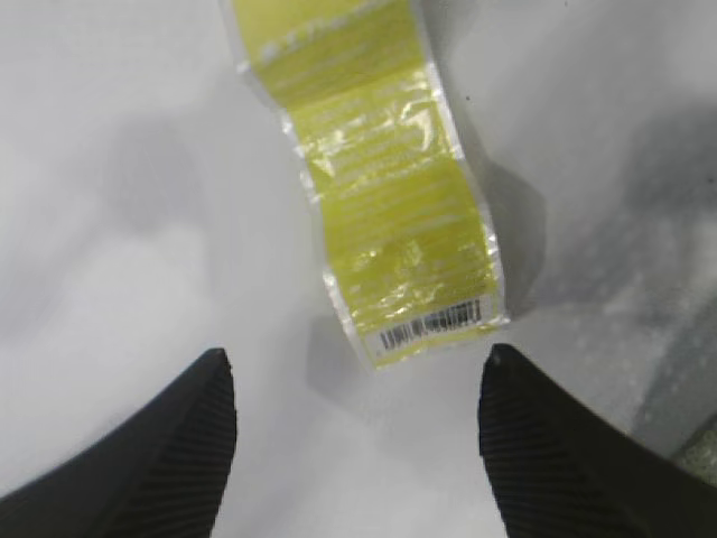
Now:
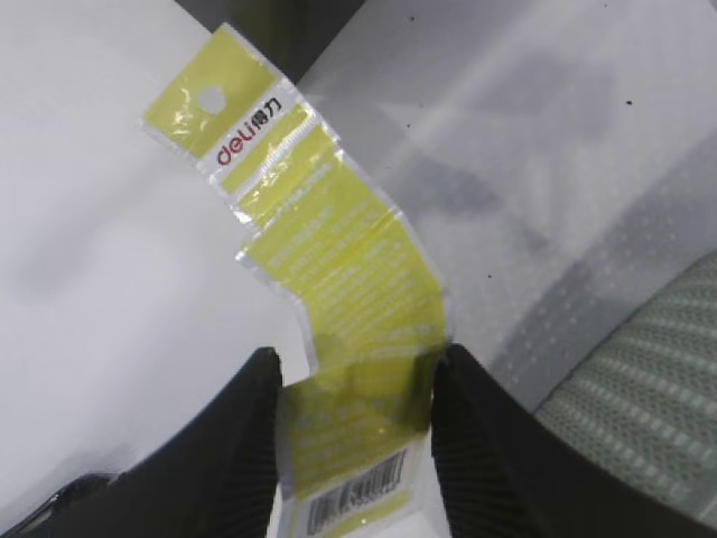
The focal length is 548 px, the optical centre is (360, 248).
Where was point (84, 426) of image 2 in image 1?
[142, 373]
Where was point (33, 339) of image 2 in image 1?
[69, 258]
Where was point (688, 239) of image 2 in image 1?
out of view
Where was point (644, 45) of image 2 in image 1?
out of view
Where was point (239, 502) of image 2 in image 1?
on the gripper
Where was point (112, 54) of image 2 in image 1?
out of view
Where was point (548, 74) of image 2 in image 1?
out of view
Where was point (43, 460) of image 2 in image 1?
[92, 413]
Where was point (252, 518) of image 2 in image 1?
on the gripper
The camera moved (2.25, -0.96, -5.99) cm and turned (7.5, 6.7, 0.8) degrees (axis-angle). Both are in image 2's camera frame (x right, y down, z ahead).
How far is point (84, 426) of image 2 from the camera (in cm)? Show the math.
Match in image 1: (142, 373)
Lens distortion: small
Corrected for the turn = (142, 373) rotated by (-7.5, -6.7, -0.8) degrees = (55, 465)
Parallax in y = 465 - 426 = 39 px
Pixels from centre = 465 - 248 = 217 px
Depth = (focal length · move down - pixels from centre · move ahead) / parallax = (548 · (-0.96) - 217 · (-5.99)) / 39 = (-526.08 - (-1299.83)) / 39 = 773.75 / 39 = 19.8 cm
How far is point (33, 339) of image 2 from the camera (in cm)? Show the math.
Match in image 1: (69, 258)
Lens distortion: small
Corrected for the turn = (69, 258) rotated by (-7.5, -6.7, -0.8) degrees = (-23, 339)
Parallax in x = -23 - 33 = -56 px
Pixels from centre = -23 - 360 = -383 px
Depth = (focal length · move right - pixels from centre · move ahead) / parallax = (548 · 2.25 - (-383) · (-5.99)) / (-56) = (1233 - 2294.17) / (-56) = -1061.17 / (-56) = 18.9 cm
